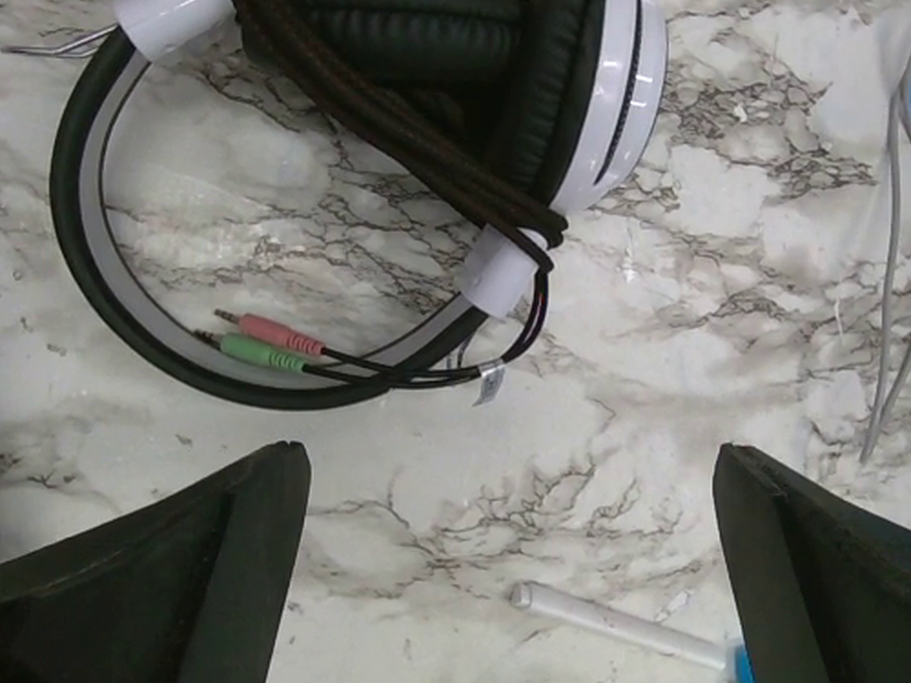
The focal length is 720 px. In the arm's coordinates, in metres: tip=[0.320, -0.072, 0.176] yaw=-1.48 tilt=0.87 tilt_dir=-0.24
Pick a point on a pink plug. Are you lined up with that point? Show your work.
Pink plug: pixel (279, 336)
Going straight down, the gripper lands at: (388, 392)
Gap right in the picture ≈ -0.043 m
Gap up in the picture ≈ 0.024 m
Picture right, in the arm's axes = (cos(yaw), sin(yaw)) = (cos(-1.48), sin(-1.48)) = (0.091, -0.996)
Picture up, in the arm's axes = (-sin(yaw), cos(yaw)) = (0.996, 0.091)
Move = gap right × picture right + gap up × picture up = -0.043 × (0.091, -0.996) + 0.024 × (0.996, 0.091) = (0.020, 0.045) m
New position = tip + move = (0.320, -0.072) + (0.020, 0.045) = (0.340, -0.027) m
Length of the move = √(0.020² + 0.045²) = 0.049 m
Lined up (within 0.02 m)? 0.049 ≥ 0.02, so no
